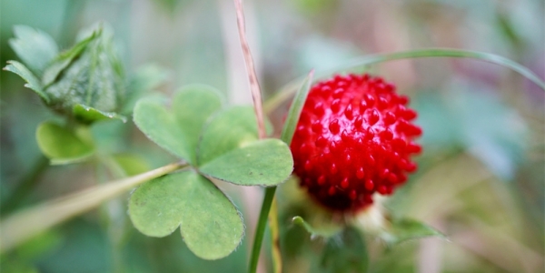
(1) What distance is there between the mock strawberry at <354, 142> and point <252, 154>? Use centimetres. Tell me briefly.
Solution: Close to 0.9 cm.
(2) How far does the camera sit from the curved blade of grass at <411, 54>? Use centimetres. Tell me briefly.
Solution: 7.9 cm or so.
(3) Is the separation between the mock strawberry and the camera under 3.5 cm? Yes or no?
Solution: No
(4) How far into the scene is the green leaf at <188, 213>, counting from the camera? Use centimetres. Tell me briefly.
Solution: Depth: 6.3 cm.
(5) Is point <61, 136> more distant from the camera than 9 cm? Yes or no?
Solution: No
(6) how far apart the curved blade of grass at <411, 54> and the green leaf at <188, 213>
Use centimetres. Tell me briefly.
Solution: 3.0 cm
